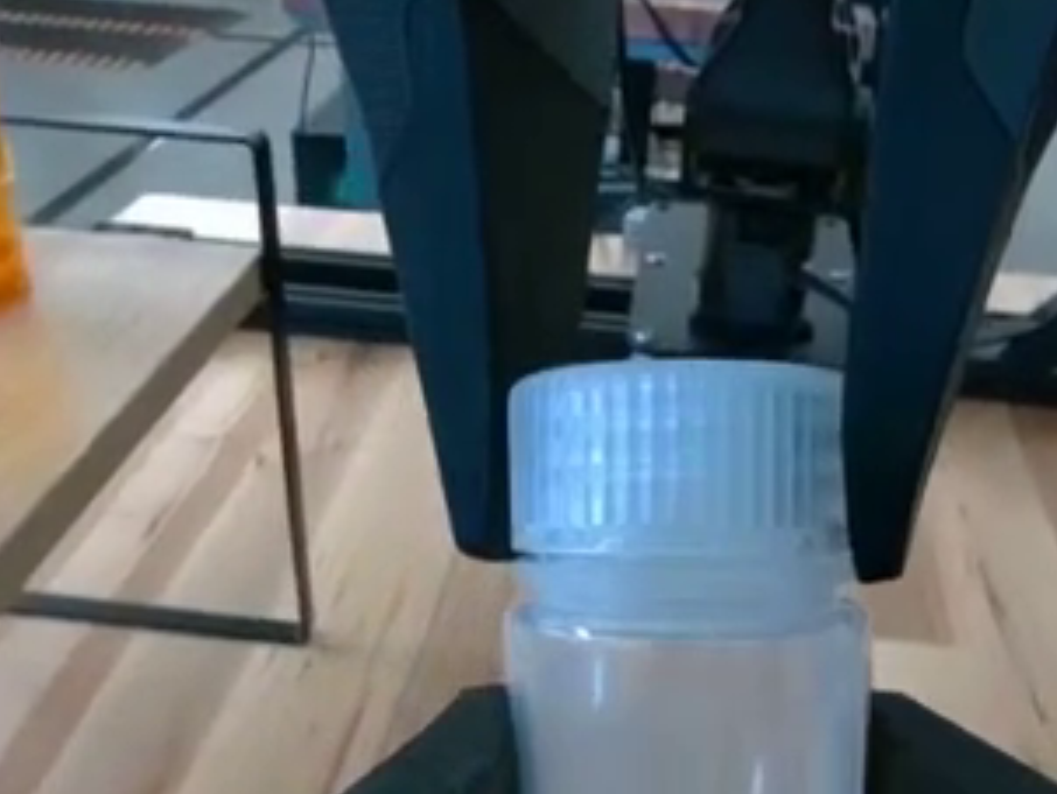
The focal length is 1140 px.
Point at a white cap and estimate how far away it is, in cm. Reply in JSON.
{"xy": [677, 452], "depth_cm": 9.4}
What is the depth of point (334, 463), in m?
0.499
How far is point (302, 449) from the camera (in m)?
0.506
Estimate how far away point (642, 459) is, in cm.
9.4
